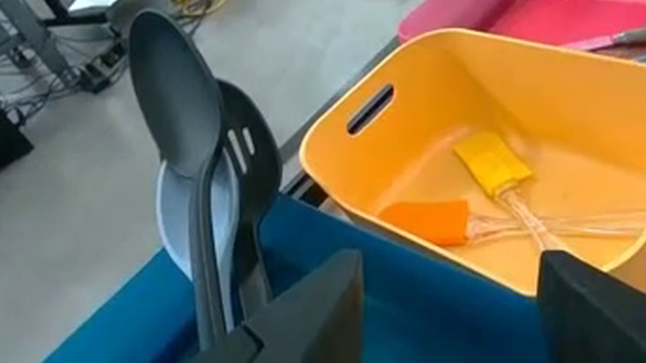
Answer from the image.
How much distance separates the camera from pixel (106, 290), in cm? 184.6 centimetres
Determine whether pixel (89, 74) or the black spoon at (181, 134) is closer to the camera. the black spoon at (181, 134)
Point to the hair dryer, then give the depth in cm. not in this picture
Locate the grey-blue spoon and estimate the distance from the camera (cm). (198, 243), 32.8 centimetres
